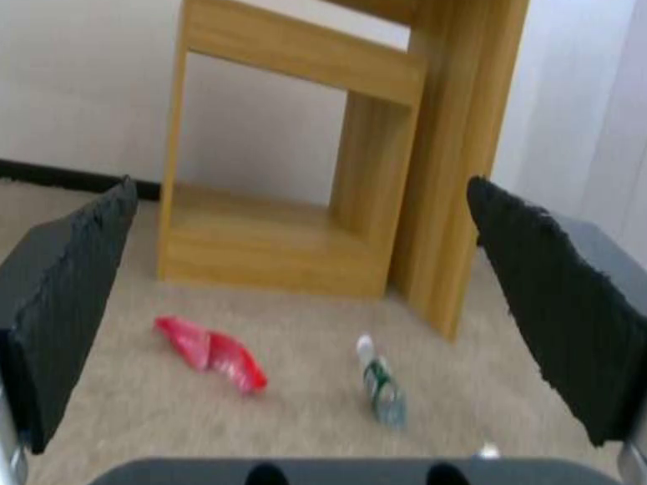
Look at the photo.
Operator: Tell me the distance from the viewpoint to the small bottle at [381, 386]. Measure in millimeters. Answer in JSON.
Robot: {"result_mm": 659}
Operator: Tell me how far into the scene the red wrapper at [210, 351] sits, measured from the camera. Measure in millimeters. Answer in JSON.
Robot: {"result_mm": 682}
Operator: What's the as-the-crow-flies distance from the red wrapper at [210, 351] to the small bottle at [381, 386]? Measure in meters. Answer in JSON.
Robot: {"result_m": 0.285}
